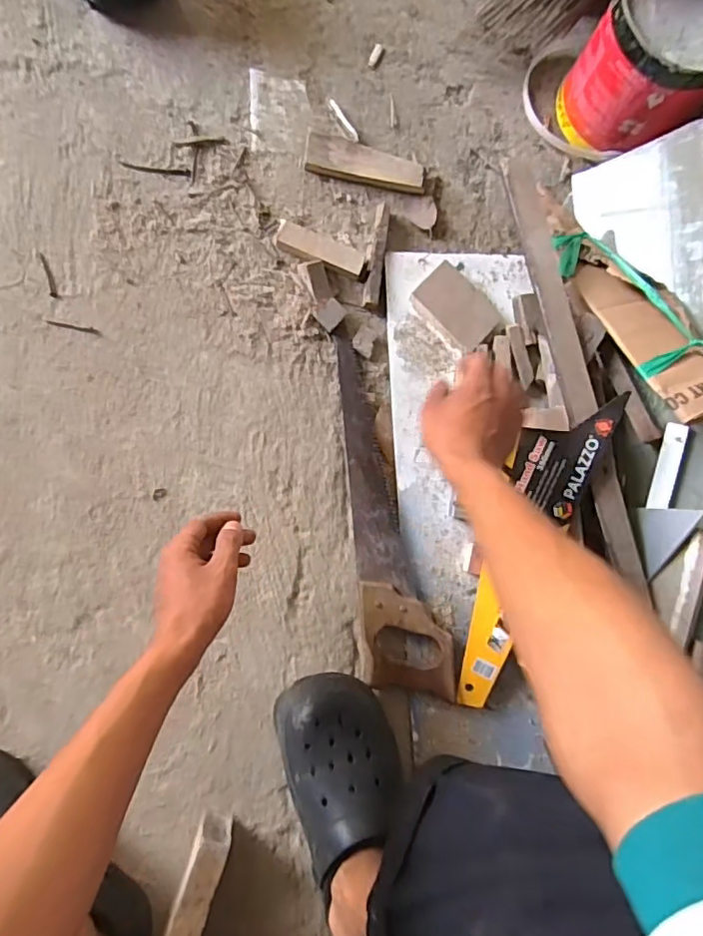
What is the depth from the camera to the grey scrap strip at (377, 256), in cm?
66.0
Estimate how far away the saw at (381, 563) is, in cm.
63.6
